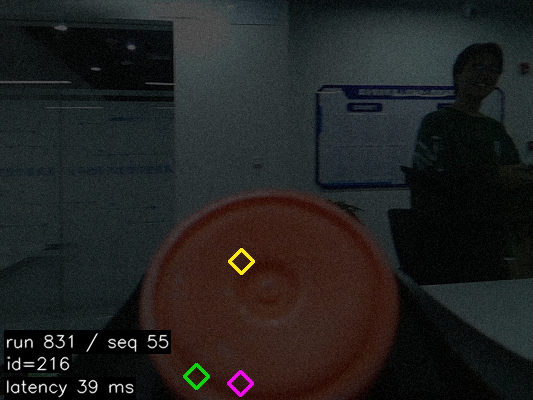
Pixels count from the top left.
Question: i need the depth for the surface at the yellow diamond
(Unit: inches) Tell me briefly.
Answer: The camera is separated from the surface at the yellow diamond by 3.4 inches.

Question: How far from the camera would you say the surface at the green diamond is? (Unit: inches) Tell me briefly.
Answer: The range from the camera to the surface at the green diamond is 2.9 inches.

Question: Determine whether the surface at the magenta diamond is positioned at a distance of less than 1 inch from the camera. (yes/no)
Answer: no

